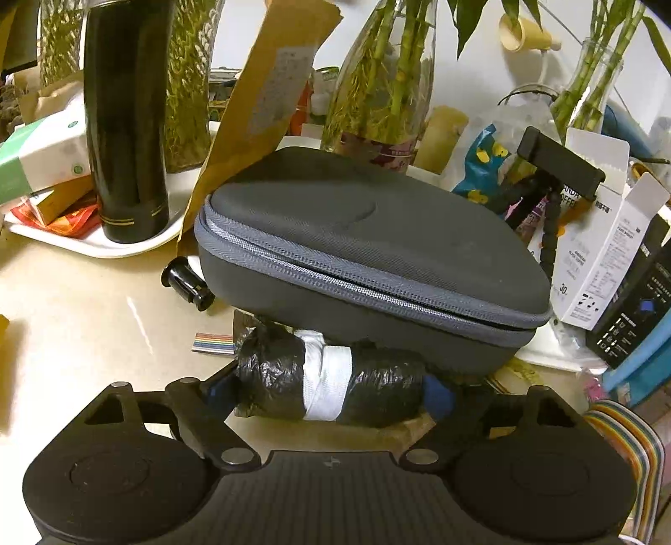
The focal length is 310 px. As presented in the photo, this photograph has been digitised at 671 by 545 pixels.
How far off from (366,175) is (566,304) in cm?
21.6

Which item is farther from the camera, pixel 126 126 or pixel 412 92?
pixel 412 92

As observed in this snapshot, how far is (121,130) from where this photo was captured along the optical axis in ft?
0.52

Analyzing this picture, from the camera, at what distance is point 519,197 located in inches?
9.93

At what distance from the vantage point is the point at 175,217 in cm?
24.3

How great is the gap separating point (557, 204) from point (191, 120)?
1.252 ft

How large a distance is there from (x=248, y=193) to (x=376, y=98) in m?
0.20

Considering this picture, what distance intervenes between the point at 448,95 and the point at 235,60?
22.12 inches

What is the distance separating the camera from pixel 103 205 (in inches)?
7.69

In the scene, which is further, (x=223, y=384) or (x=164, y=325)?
(x=164, y=325)

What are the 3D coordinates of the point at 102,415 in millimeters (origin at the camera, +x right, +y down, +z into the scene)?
(-62, 33, 63)

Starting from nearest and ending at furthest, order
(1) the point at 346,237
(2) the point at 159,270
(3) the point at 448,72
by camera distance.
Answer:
(1) the point at 346,237 → (2) the point at 159,270 → (3) the point at 448,72

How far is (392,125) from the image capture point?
285 millimetres

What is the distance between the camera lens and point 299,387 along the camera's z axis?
0.363ft

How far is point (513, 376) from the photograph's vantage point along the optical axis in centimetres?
19.3

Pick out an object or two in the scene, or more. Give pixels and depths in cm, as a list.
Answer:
- black roll (331, 387): 11.1 cm

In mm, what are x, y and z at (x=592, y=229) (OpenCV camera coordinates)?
(230, -55, 204)

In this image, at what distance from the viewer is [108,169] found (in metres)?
0.17
